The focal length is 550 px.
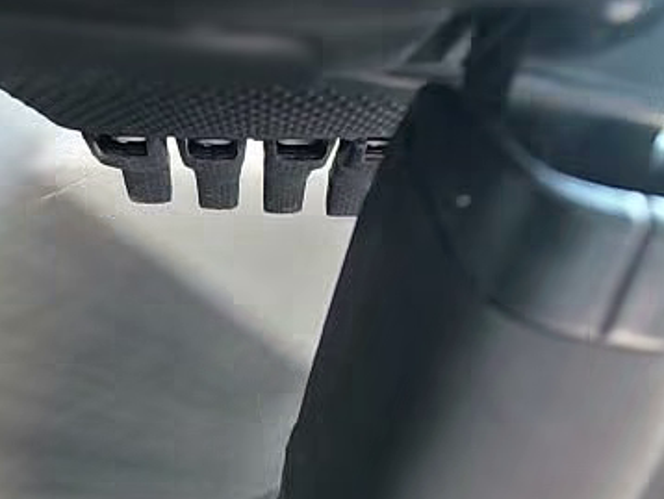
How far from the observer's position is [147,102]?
6.0cm

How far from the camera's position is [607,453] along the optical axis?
0.165 feet

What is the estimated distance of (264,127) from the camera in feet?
0.224

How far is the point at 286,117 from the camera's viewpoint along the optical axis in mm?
63

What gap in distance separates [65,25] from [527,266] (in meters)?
0.040

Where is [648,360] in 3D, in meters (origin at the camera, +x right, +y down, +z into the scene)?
(0.024, 0.009, 0.046)

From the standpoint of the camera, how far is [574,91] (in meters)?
0.045

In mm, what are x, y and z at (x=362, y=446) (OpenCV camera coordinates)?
(3, 20, 55)

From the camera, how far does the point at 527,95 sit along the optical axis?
43 mm

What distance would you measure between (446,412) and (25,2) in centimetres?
4.8

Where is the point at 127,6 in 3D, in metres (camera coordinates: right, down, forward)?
(-0.016, -0.018, 0.042)

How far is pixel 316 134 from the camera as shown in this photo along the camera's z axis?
2.81 inches

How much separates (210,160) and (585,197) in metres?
0.109

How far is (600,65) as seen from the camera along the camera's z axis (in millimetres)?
45

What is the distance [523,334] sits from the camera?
45 mm
